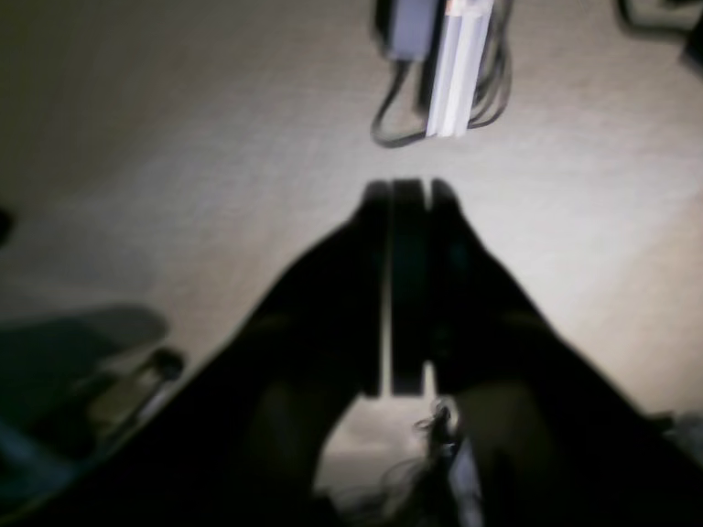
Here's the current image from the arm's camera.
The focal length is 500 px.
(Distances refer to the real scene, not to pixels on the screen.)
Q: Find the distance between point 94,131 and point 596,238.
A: Looks like 95.0 cm.
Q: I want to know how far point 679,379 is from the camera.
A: Depth: 134.8 cm.
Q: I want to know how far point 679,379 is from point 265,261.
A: They're about 122.0 cm apart.
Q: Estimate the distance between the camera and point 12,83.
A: Approximately 78.5 cm.
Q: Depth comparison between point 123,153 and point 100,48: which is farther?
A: It would be point 123,153.
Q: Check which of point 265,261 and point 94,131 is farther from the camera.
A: Point 265,261 is further away.
